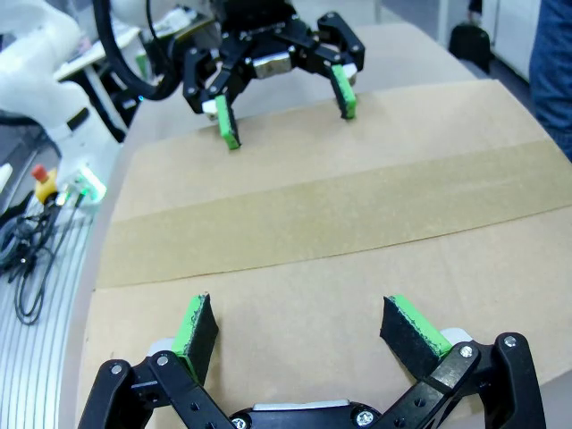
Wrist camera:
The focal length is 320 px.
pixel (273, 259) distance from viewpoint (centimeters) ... 16.3
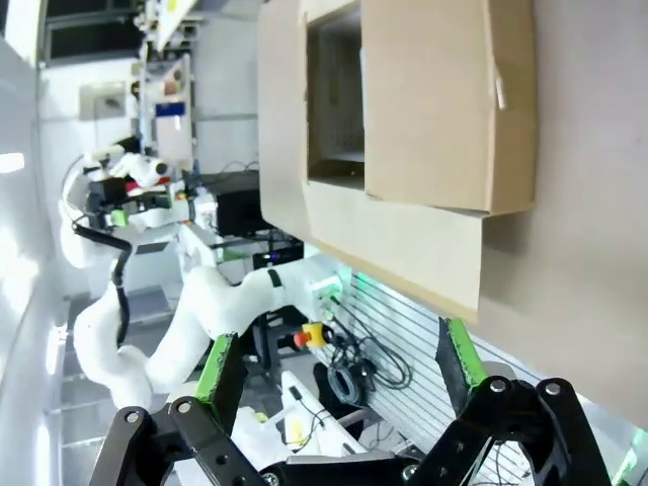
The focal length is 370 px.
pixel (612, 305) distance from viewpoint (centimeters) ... 30.5
